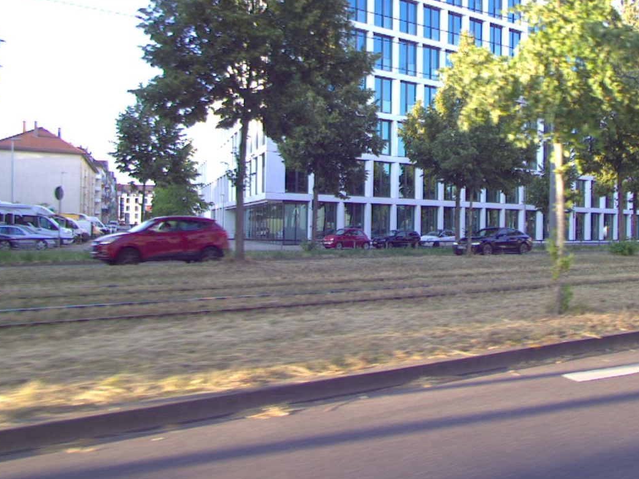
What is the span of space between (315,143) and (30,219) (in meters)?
22.4

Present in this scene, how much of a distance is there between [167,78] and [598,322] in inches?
496

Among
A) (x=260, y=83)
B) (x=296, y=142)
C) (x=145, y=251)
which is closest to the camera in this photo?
(x=260, y=83)

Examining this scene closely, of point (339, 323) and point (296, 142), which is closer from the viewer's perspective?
point (339, 323)

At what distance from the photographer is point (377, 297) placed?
10.6m

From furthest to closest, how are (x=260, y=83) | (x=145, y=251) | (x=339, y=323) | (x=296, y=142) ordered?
(x=296, y=142), (x=145, y=251), (x=260, y=83), (x=339, y=323)

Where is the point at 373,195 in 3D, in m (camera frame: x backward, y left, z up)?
(-49.73, -4.48, 3.48)

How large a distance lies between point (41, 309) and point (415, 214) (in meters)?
45.0

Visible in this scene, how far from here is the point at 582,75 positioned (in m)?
8.18

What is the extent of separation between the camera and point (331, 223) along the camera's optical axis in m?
48.4

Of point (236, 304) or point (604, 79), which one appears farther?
point (236, 304)

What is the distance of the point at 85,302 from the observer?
9.67 m

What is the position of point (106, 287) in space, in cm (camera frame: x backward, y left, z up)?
(-1168, 406, -88)

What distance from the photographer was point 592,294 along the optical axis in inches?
402

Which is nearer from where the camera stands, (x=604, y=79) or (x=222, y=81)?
(x=604, y=79)

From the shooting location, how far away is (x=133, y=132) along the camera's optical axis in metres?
26.3

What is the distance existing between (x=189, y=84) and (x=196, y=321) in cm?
1028

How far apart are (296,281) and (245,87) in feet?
24.0

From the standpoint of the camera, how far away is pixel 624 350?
22.3 ft

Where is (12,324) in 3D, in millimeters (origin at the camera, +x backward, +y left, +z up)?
(-7674, 3812, -1021)

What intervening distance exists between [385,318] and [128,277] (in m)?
8.11

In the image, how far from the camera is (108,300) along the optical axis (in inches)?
390

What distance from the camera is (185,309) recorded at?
30.2ft
